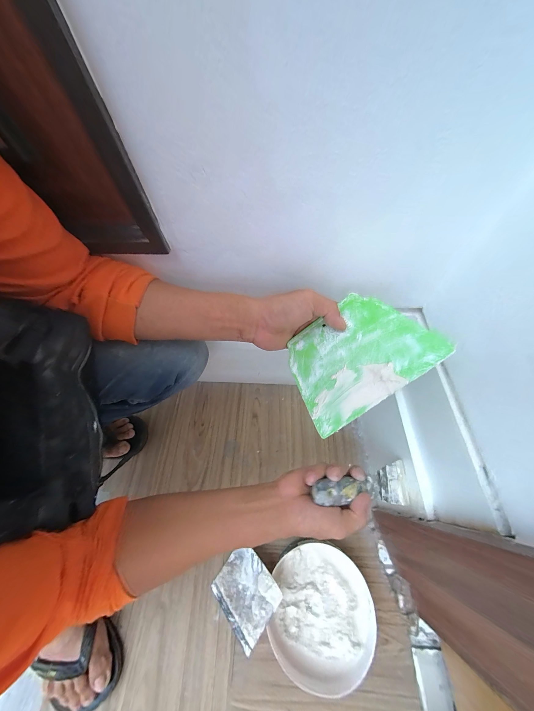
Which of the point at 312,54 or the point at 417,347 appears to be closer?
the point at 312,54

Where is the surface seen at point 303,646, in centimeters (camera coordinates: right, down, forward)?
(6.0, 47.5, 36.6)

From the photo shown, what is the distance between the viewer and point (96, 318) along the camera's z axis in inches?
10.24

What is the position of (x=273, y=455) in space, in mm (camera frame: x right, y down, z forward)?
(15, 234, 525)

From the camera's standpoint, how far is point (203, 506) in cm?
27.7

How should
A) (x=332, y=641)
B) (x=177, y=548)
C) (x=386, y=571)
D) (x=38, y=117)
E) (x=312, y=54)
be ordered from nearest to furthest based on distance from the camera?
1. (x=312, y=54)
2. (x=38, y=117)
3. (x=177, y=548)
4. (x=332, y=641)
5. (x=386, y=571)

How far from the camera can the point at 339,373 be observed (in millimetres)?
277

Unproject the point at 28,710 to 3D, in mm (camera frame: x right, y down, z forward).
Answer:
(-381, 569, 359)

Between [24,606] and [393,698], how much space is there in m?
0.543

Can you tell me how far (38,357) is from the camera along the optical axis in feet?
0.631

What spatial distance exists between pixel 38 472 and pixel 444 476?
497 mm

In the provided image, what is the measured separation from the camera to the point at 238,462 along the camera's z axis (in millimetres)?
518

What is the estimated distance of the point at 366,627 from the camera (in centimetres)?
36.8

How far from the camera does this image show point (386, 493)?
0.333 metres

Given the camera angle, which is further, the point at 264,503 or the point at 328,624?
the point at 328,624

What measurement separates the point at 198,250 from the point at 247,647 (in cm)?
60.2

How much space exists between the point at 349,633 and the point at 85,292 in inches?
25.15

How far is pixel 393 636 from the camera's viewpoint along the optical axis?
0.379 m

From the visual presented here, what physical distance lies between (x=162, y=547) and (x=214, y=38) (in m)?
0.434

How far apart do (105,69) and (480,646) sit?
2.114 ft

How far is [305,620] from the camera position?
1.255 ft

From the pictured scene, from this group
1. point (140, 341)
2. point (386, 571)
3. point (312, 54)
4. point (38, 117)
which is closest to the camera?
point (312, 54)
